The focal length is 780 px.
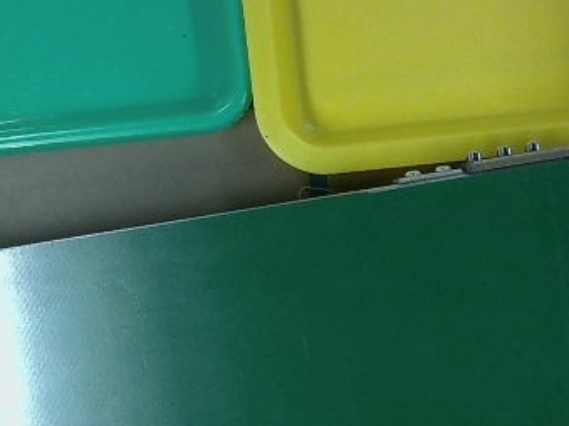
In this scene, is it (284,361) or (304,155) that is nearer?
(284,361)

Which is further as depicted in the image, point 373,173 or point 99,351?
point 373,173

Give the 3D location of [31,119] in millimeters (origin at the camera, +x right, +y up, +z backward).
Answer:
(-141, 51, -450)

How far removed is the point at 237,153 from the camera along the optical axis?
1.470ft

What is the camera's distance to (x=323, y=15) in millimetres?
442

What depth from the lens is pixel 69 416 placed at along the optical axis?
388mm

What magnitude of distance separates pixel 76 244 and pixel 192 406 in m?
0.10

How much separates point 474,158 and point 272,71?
0.12 m

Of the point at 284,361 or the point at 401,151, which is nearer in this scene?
the point at 284,361

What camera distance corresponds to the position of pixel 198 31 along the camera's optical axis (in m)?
0.45

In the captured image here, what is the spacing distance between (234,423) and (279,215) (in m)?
0.11

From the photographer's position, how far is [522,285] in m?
0.37

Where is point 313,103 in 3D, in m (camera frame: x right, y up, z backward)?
(0.016, 0.061, -0.443)

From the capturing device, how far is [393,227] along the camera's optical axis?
1.236 feet

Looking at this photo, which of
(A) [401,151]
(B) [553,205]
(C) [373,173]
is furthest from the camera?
(C) [373,173]

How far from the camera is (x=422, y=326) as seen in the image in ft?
1.24

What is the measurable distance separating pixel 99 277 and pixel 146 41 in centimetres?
14.2

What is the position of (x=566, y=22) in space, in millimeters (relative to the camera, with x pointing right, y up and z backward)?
(157, 106, -436)

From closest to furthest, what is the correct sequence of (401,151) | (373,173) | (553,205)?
(553,205) < (401,151) < (373,173)

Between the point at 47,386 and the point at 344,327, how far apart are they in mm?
150

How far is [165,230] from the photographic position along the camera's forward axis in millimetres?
382

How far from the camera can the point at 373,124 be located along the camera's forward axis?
1.453 feet

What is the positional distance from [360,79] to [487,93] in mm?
72
